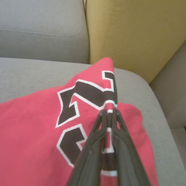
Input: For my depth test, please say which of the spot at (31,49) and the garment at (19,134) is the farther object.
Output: The spot at (31,49).
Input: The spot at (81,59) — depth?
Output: 20.3 inches.
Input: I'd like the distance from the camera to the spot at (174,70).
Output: 18.8 inches.
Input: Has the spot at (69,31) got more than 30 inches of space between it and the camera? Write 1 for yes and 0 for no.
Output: 0
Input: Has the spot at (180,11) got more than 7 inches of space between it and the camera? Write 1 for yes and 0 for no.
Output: 1
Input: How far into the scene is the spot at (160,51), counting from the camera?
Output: 16.7 inches.
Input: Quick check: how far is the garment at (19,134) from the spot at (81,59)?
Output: 14.9 inches.
